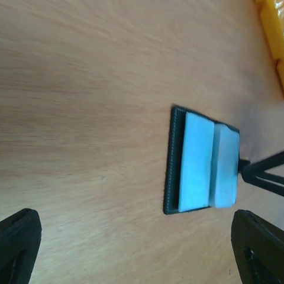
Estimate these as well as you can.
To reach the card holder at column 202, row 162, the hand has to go right.
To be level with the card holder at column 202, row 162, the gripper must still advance 14.5 cm.
